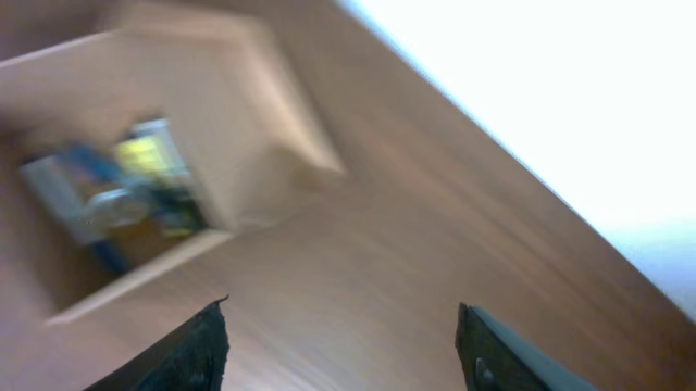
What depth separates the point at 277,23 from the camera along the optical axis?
44.4 cm

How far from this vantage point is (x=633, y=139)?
1.268 feet

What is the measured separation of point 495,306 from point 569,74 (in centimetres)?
30.1

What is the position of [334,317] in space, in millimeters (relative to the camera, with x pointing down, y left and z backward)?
(144, 12, -410)

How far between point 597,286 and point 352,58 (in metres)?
0.502

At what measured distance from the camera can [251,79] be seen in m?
0.423

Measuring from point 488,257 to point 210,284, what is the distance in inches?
14.15

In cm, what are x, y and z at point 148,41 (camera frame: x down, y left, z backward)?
(-17.2, 22.1, -39.3)

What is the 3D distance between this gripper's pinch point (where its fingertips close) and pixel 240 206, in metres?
0.325

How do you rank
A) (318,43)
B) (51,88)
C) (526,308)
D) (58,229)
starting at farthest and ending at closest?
1. (526,308)
2. (318,43)
3. (58,229)
4. (51,88)

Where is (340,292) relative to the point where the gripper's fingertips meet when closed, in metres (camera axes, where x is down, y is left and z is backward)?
(0.081, 0.004, -0.321)

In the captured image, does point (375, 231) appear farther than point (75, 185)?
Yes

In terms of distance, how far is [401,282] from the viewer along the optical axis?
1.448 feet

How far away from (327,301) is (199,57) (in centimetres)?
32.1

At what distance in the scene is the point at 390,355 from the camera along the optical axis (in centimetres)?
42.3

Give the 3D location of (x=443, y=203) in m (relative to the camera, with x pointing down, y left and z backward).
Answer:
(0.013, -0.133, -0.476)

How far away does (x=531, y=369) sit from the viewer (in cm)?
6.1

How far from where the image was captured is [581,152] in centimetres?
44.4

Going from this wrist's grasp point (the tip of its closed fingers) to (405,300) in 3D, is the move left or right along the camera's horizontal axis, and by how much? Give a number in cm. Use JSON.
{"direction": "right", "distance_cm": 7.5}

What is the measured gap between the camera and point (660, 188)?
41.9cm

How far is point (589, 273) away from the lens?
537 millimetres

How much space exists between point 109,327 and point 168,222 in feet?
0.375

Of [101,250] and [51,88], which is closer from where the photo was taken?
[51,88]

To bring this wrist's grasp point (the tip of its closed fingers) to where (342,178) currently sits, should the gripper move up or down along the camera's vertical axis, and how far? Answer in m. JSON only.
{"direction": "up", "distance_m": 0.054}

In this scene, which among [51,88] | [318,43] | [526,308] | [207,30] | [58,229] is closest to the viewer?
[51,88]

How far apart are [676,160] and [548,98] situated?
146mm

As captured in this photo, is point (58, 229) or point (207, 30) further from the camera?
point (207, 30)
